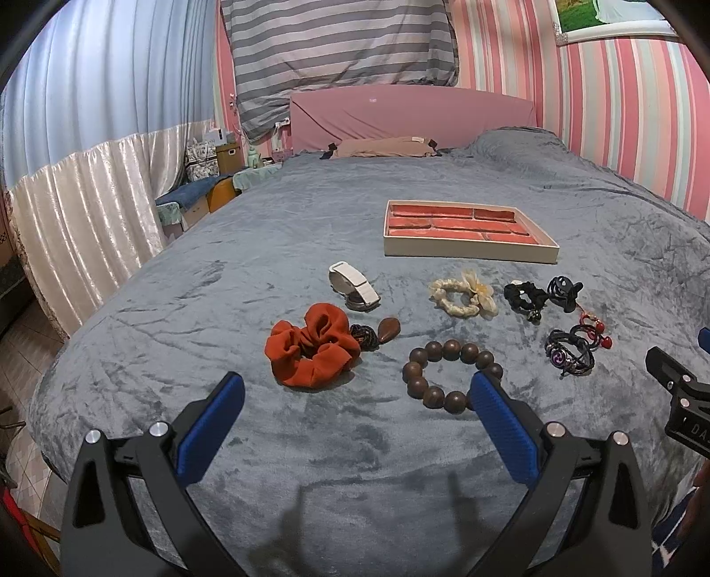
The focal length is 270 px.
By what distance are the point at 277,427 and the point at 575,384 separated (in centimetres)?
30.3

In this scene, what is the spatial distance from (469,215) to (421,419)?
550mm

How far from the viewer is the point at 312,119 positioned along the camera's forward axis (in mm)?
1797

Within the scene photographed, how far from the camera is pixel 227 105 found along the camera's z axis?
179.5cm

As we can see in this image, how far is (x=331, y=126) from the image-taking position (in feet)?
5.938

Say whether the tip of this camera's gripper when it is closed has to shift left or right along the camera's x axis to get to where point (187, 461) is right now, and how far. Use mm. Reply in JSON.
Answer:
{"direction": "left", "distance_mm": 49}

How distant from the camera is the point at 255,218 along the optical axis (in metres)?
0.702

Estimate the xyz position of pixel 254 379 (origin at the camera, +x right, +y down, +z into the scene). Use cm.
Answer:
(-10.5, 9.1, 25.8)

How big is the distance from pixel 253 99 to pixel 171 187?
962 millimetres

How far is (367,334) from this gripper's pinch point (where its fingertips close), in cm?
16.0

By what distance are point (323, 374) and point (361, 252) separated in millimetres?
285

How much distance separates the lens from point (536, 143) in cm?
131.9

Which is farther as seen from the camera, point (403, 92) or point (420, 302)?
point (403, 92)

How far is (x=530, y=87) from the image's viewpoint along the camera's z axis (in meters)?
1.461

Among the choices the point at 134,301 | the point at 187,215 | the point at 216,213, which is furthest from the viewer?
the point at 187,215

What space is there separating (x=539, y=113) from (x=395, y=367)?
2450 millimetres

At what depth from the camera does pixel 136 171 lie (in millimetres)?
1089

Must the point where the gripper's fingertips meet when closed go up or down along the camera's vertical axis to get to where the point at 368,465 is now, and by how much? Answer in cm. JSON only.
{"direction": "down", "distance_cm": 9.9}

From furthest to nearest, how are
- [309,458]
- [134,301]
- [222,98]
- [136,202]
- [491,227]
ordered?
1. [222,98]
2. [136,202]
3. [491,227]
4. [134,301]
5. [309,458]

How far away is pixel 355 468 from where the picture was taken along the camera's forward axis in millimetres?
179

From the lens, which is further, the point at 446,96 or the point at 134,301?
the point at 446,96

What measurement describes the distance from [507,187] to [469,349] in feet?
3.033

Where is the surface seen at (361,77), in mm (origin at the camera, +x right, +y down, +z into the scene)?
(39, -1632, 1628)

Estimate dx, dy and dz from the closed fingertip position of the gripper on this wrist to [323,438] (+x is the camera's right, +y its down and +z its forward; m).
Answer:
(-0.027, 0.088, 0.073)

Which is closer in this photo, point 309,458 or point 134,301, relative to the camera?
point 309,458

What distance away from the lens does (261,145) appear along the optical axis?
201.2 centimetres

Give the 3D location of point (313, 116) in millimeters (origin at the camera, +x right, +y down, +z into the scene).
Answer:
(-327, -1344, 1788)
